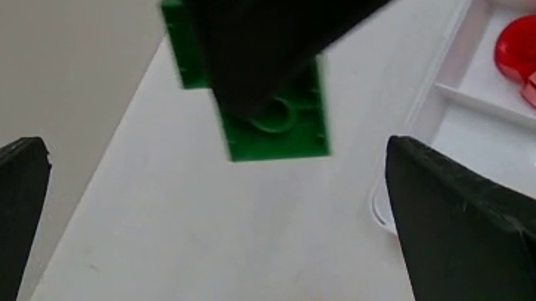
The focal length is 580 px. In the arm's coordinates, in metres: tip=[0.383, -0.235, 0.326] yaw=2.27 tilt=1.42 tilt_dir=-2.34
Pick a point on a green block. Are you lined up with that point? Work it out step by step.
Green block: pixel (287, 130)
Going straight down, the gripper lands at: (495, 293)
Error right in the picture: about 0.007 m (measured parallel to the ground, though from here the point appears left of the landing spot)
Error up in the picture: about 0.013 m
Picture right, in the arm's axes = (cos(yaw), sin(yaw)) = (cos(2.27), sin(2.27)) = (-0.644, 0.765)
Picture up, in the arm's axes = (-sin(yaw), cos(yaw)) = (-0.765, -0.644)
Move = error right * picture right + error up * picture up = 0.007 * (-0.644, 0.765) + 0.013 * (-0.765, -0.644) = (-0.014, -0.003) m
Goal = tip + move = (0.383, -0.235) + (-0.014, -0.003) = (0.369, -0.238) m
Distance to move = sqrt((-0.014)^2 + (-0.003)^2) = 0.014 m
Lined up (within 0.02 m)? 0.014 < 0.02, so yes
